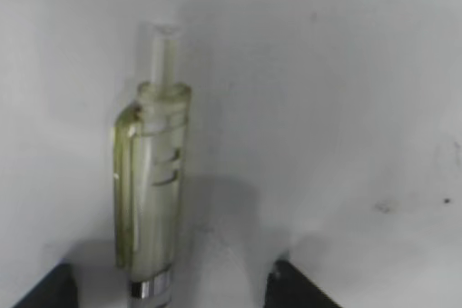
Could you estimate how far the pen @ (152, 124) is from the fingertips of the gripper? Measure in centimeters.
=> About 5.0 centimeters from the pen @ (152, 124).
